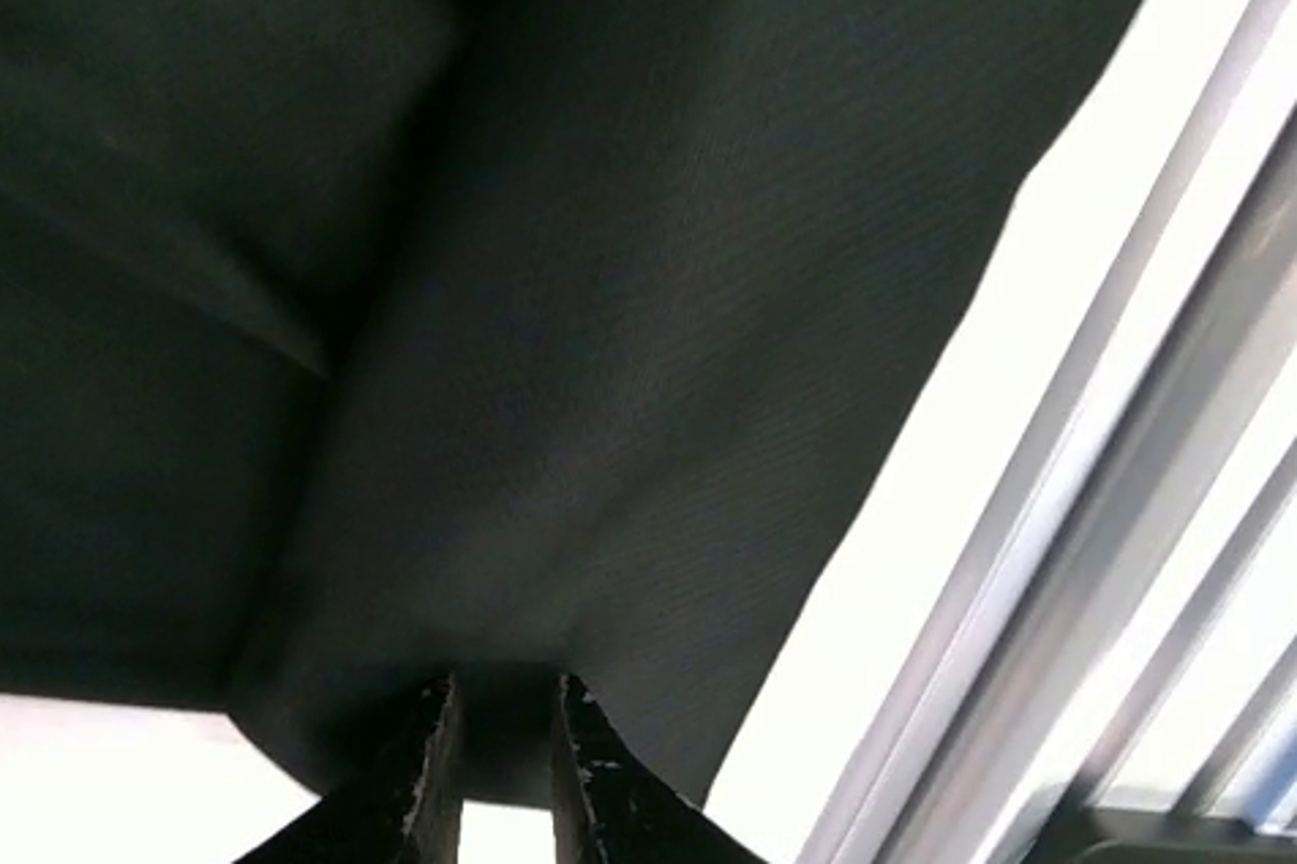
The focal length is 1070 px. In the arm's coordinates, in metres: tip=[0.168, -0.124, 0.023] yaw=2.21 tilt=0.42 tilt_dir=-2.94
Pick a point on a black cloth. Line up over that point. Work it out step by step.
Black cloth: pixel (268, 317)
Spot straight below the gripper: (501, 684)
Error right in the picture ≈ -0.026 m
Error up in the picture ≈ 0.050 m
Picture right, in the arm's axes = (cos(yaw), sin(yaw)) = (cos(2.21), sin(2.21)) = (-0.597, 0.803)
Picture up, in the arm's axes = (-sin(yaw), cos(yaw)) = (-0.803, -0.597)
Move = error right · picture right + error up · picture up = -0.026 · (-0.597, 0.803) + 0.050 · (-0.803, -0.597) = (-0.025, -0.051) m
Goal = tip + move = (0.168, -0.124) + (-0.025, -0.051) = (0.143, -0.175) m
Distance to move = √((-0.025)² + (-0.051)²) = 0.057 m
Lined up before moving (within 0.02 m)? 0.057 ≥ 0.02, so no
